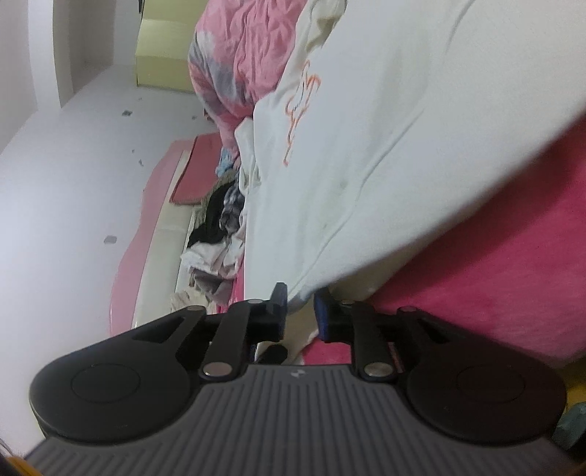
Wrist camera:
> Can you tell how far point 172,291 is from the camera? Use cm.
About 121.2 centimetres.
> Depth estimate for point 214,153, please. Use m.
Looks like 1.622 metres.
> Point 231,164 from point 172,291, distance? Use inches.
Best guess: 28.2 inches.
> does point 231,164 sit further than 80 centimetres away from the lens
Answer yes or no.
Yes.
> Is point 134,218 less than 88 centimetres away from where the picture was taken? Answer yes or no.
No.
